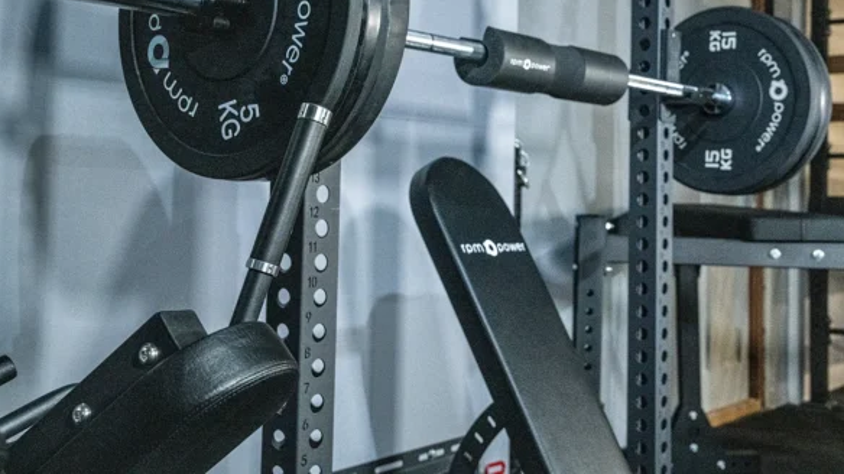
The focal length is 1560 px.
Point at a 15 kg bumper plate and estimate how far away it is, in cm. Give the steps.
Pixel: (758, 103)
Edge pixels: (740, 194), (755, 15)
Apparent size = sqrt((755 - 740)^2 + (194 - 15)^2) = 180 px
True size ≈ 46.6 cm
Distance from the camera = focal length * true size / apparent size = 1560 * 46.6 / 180 = 403.9 cm
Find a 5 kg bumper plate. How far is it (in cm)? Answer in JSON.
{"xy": [285, 18], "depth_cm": 224.4}
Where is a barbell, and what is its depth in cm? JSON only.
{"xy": [337, 32], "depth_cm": 217.8}
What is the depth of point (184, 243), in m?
2.91
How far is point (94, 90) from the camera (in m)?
2.72
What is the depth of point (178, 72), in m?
2.34
